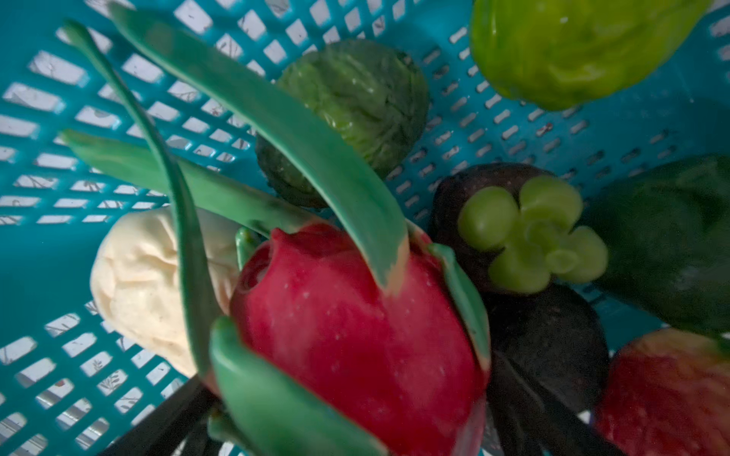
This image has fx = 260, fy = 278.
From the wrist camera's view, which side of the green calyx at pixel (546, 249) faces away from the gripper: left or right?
Right

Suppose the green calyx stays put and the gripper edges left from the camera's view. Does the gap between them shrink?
No

